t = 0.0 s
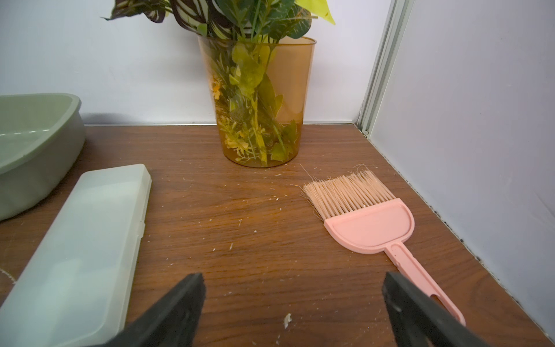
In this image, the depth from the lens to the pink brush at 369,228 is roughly 23 cm.
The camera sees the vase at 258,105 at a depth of 27 cm.
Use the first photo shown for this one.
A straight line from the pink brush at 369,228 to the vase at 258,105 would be 21 cm long.
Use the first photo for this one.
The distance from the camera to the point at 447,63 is 30 cm.
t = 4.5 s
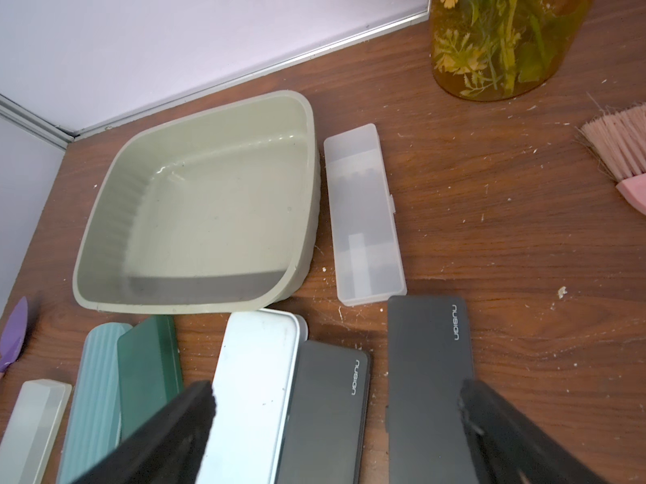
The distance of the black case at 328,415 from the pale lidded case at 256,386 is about 8 cm.
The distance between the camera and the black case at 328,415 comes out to 24 cm.
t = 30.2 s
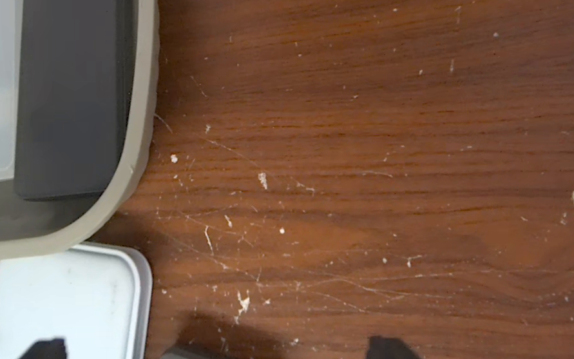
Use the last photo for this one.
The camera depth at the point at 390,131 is 28 cm.
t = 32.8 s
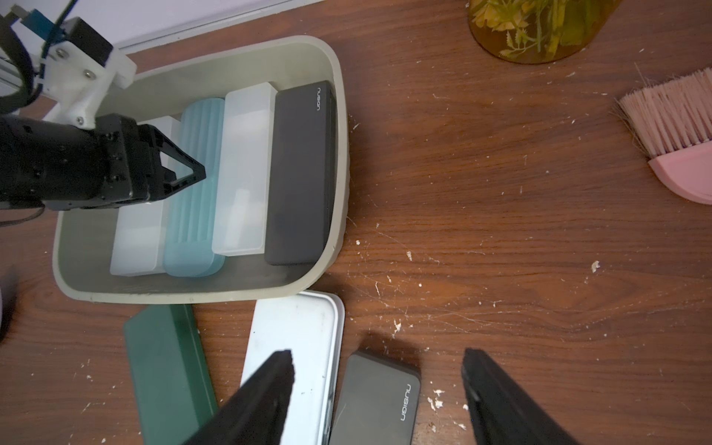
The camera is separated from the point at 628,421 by 20 cm.
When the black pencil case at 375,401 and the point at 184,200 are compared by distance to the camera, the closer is the black pencil case at 375,401.
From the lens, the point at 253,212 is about 28 cm away.
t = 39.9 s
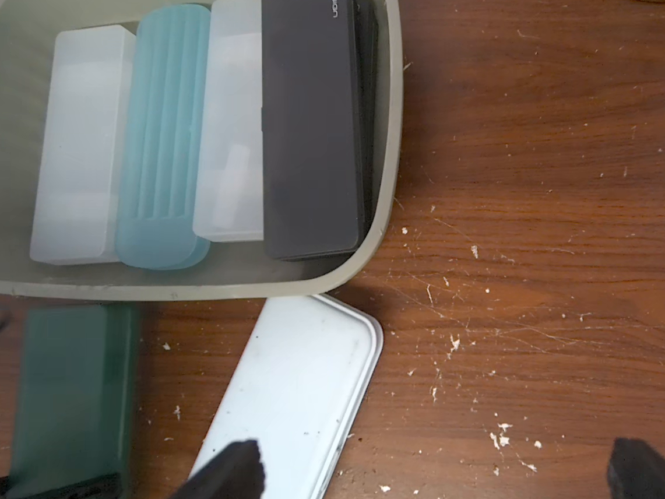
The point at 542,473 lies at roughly 25 cm from the camera.
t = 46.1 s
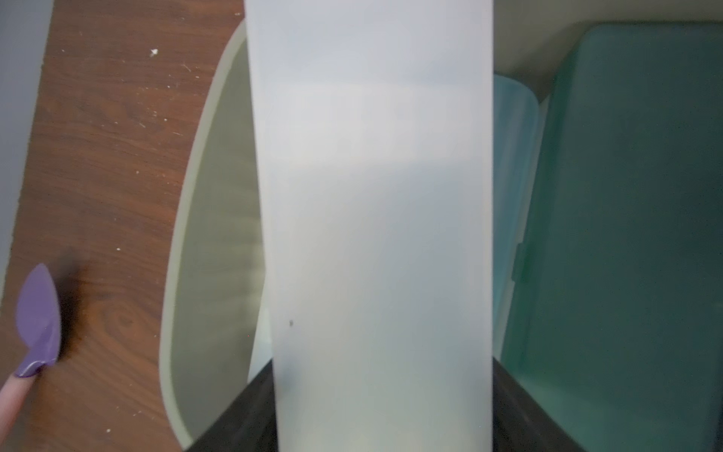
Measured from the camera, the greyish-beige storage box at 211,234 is 15 cm away.
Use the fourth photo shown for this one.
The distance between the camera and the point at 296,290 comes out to 21 cm.
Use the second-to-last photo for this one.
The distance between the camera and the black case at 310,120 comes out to 30 cm.
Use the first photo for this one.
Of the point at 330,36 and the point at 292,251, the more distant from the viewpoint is the point at 330,36.
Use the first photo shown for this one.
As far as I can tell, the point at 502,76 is 23 cm from the camera.
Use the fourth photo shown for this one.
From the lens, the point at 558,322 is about 22 cm away.
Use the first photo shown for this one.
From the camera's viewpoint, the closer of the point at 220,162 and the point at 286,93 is the point at 286,93.
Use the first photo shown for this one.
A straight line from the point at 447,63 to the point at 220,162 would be 39 cm long.
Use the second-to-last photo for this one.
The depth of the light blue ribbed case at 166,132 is 37 cm.
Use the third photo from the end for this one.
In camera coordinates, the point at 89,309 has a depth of 34 cm.
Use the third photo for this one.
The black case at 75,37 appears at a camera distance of 25 cm.
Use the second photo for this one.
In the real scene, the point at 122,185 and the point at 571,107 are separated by 61 cm, point to point.
